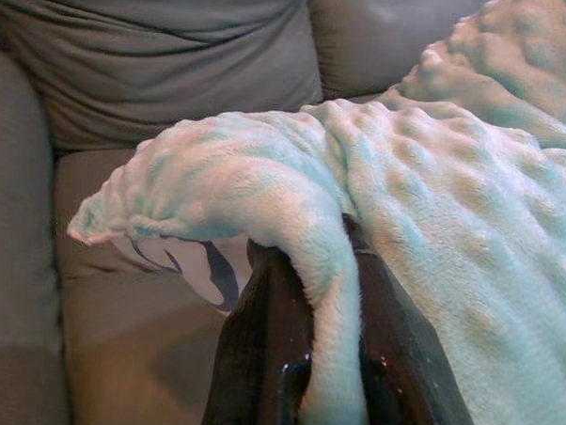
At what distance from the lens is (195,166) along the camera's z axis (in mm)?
109

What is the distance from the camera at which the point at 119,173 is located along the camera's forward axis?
0.551 ft

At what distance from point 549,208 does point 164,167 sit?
0.12 metres

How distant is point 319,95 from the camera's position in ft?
2.73

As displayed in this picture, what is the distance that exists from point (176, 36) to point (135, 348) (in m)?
0.47

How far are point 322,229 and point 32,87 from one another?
699mm

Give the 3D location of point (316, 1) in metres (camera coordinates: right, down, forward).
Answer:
(0.067, -0.426, 0.766)

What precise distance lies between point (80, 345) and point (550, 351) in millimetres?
443

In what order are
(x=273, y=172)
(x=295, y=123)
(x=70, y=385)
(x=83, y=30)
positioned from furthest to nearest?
1. (x=83, y=30)
2. (x=70, y=385)
3. (x=295, y=123)
4. (x=273, y=172)

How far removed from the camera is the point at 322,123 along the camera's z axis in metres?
0.14

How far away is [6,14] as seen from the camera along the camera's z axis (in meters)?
0.56

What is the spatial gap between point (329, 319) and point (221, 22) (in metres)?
0.68

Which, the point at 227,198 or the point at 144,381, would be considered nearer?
the point at 227,198

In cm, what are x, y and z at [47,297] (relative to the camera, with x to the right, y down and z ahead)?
(-27.4, 9.9, 44.8)

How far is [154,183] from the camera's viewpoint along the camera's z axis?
0.13 meters

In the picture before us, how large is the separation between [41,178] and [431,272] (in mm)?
630

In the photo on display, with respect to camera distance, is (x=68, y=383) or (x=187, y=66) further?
(x=187, y=66)

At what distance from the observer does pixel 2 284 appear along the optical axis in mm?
394

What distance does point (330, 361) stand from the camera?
58 mm

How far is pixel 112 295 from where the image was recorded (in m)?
0.47

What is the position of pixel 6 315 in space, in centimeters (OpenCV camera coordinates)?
(-26.9, 10.0, 37.6)

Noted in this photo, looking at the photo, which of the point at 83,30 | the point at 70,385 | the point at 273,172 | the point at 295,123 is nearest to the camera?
the point at 273,172

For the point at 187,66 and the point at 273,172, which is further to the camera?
the point at 187,66
